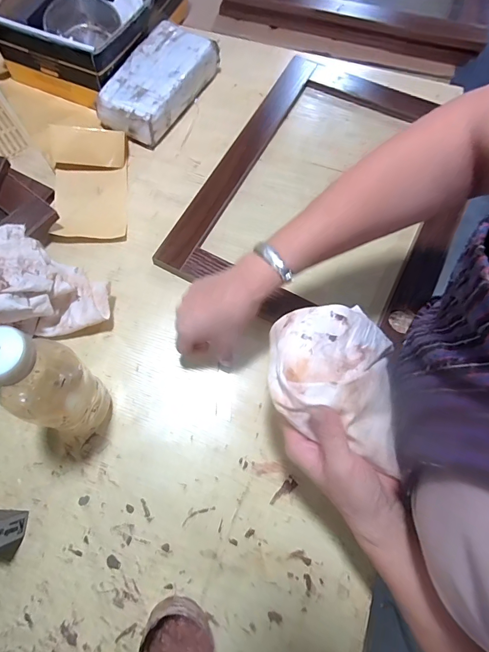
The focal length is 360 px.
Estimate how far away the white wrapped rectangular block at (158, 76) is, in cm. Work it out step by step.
Opposite edges: (200, 34), (117, 130)
Real size ≈ 20.9 cm
Size in the image = √((200 − 117)² + (130 − 34)²) = 127 px
Depth = focal length × real size ÷ size in the image = 360 × 20.9 ÷ 127 = 59.2 cm
